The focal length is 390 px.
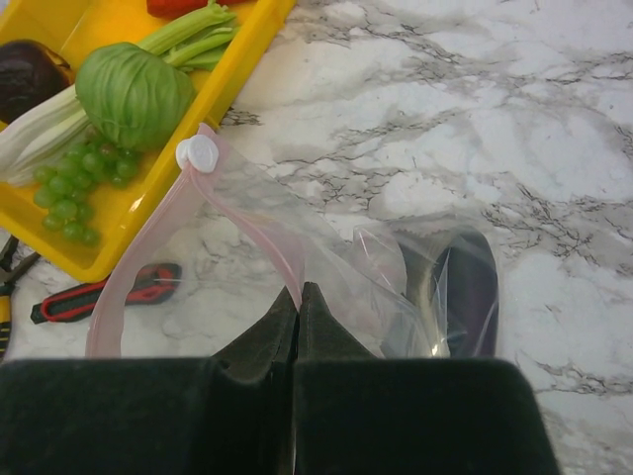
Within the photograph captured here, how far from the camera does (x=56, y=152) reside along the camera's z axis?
1.275 ft

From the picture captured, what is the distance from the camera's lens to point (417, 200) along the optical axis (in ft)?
1.20

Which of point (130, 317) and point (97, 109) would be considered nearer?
point (97, 109)

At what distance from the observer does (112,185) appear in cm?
39.9

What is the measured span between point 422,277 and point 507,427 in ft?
1.09

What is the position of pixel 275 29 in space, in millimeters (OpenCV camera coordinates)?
(-45, -218, 400)

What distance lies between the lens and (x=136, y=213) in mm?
338

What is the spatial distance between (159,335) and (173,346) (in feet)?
0.06

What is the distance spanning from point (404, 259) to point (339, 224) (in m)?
0.07

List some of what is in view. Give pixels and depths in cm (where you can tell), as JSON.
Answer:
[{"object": "clear zip-top bag", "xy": [376, 287]}, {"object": "yellow tray", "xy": [246, 54], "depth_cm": 37.6}, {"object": "white slider", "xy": [195, 153]}, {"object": "dark food", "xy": [29, 79], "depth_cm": 37.0}, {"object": "cabbage", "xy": [133, 95], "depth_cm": 31.5}, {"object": "pink zipper strip", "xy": [253, 233]}]

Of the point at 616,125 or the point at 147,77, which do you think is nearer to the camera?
the point at 147,77

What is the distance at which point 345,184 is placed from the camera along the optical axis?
378mm

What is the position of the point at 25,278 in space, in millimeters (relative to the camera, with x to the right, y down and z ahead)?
(-314, 42, 409)

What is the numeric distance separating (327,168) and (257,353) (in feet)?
1.04

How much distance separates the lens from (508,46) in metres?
0.38

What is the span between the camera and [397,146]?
0.38m

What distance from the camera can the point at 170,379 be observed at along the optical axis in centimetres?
3.3

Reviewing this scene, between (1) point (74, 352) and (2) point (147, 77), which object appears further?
(1) point (74, 352)
